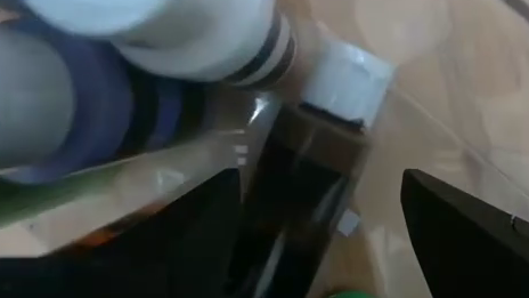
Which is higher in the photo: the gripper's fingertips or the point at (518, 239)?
In the photo, the gripper's fingertips appear higher than the point at (518, 239).
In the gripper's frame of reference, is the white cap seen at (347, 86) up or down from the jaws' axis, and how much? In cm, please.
The gripper's vertical error to the white cap seen at (347, 86), expressed in its own frame, is 2.1 centimeters up.
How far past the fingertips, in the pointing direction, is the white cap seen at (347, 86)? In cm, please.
The white cap seen at (347, 86) lies ahead of the gripper tips, along the gripper axis, by 3.0 centimeters.
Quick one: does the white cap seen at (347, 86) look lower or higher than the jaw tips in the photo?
In the photo, the white cap seen at (347, 86) appears higher than the jaw tips.
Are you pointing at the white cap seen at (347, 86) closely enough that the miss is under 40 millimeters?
yep
